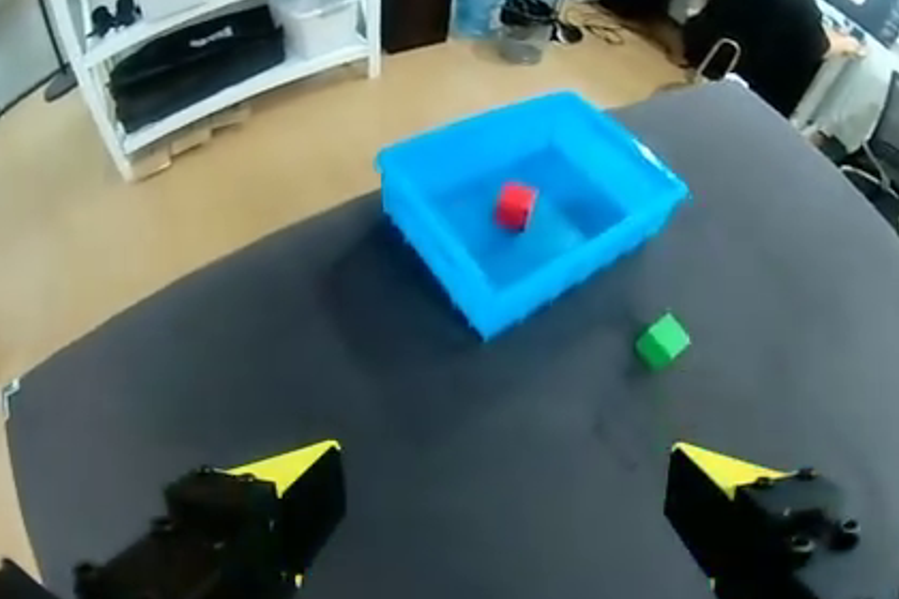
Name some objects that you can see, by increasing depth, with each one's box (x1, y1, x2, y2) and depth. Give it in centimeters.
1. green cube: [636, 312, 691, 370], 33.8 cm
2. red cube: [494, 182, 537, 231], 38.7 cm
3. blue plastic bin: [377, 92, 687, 340], 45.5 cm
4. black case: [109, 4, 285, 133], 114.6 cm
5. white metal shelf: [122, 41, 370, 156], 145.4 cm

